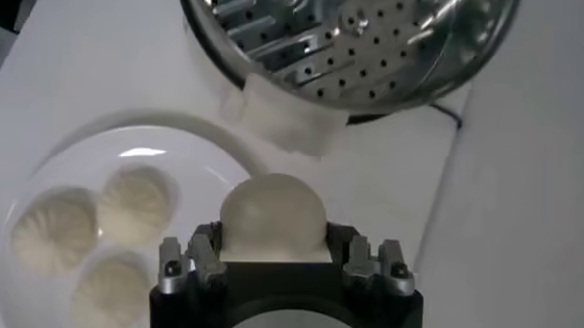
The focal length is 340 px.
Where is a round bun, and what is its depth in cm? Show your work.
Position in the image: (53, 237)
Edge pixels: (29, 210), (81, 258)
Size in pixels = √((81 - 29)² + (258 - 210)²) = 71 px
True size ≈ 7.4 cm
Depth = focal length × true size / size in pixels = 340 × 7.4 / 71 = 35.4 cm
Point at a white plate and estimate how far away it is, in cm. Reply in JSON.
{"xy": [202, 172], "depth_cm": 42.4}
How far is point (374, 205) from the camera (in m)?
0.482
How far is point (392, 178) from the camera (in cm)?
49.0
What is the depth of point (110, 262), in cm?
40.0
